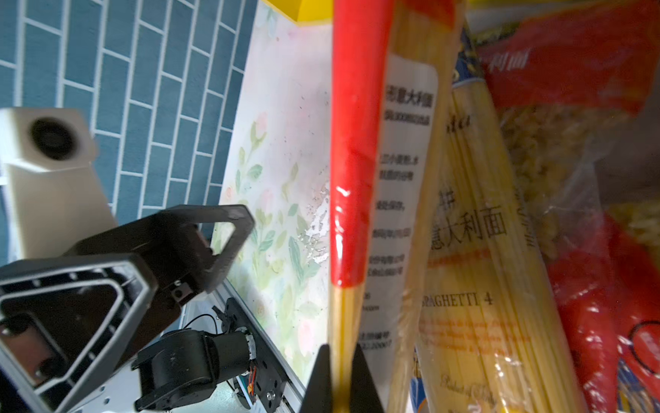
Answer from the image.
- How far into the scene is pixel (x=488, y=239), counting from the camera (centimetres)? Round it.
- 13cm
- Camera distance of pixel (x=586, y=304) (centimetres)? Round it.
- 11cm
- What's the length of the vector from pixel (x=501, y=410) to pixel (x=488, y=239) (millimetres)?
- 72mm
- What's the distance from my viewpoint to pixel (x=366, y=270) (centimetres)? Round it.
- 8cm
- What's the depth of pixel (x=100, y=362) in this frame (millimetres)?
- 102mm
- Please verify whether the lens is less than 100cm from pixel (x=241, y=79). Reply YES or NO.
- YES
